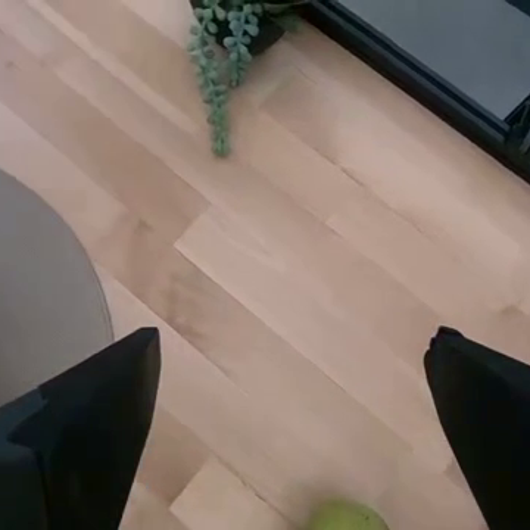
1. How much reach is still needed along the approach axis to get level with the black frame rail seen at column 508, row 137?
33.5 cm from the fingertips.
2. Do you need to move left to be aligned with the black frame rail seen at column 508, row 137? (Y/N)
N
